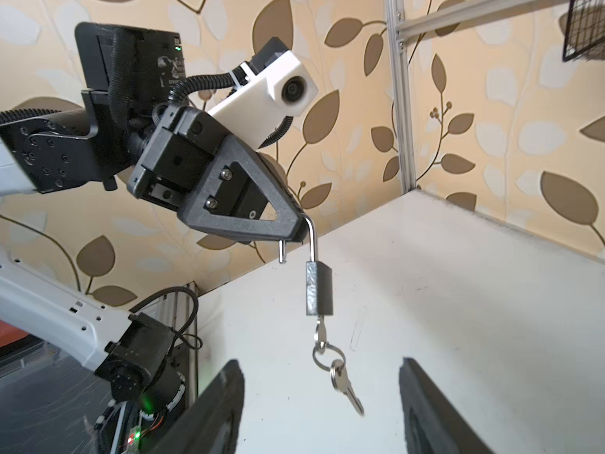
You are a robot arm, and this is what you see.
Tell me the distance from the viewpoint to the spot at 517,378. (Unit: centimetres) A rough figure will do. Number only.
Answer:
33
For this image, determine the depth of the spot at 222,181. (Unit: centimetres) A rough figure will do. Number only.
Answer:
18
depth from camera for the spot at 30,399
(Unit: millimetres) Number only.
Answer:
569
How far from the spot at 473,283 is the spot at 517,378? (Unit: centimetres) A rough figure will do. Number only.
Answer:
17
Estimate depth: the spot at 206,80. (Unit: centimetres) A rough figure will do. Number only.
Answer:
21
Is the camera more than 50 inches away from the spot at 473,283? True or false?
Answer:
False
